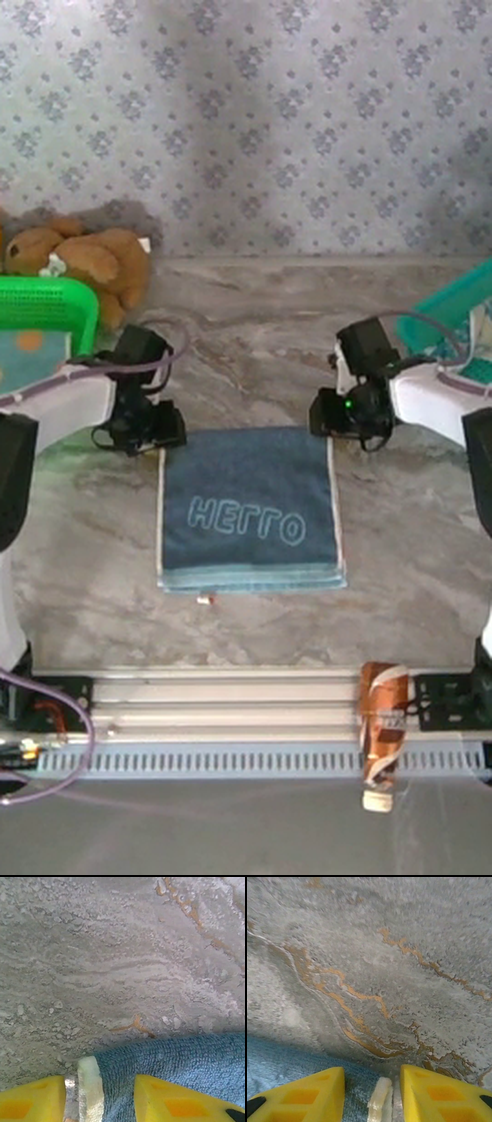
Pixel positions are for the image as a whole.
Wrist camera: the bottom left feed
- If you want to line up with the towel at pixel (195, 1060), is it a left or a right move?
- right
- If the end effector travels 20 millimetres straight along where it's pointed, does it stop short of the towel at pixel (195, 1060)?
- no
